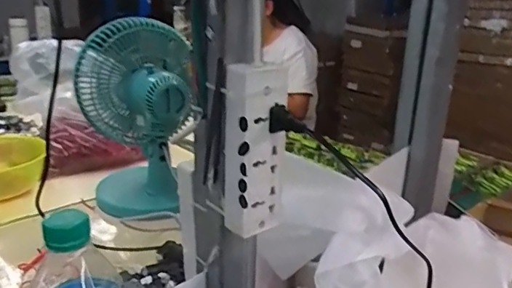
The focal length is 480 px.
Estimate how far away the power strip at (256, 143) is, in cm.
45.4
